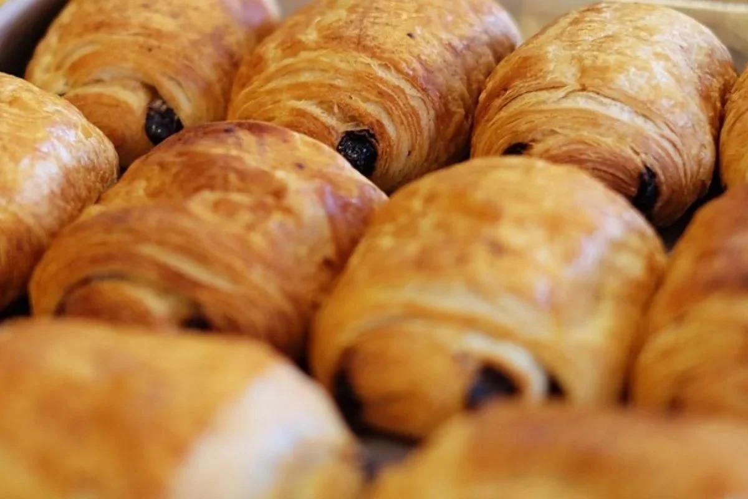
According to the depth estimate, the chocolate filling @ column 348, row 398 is 13.7in from the camera.
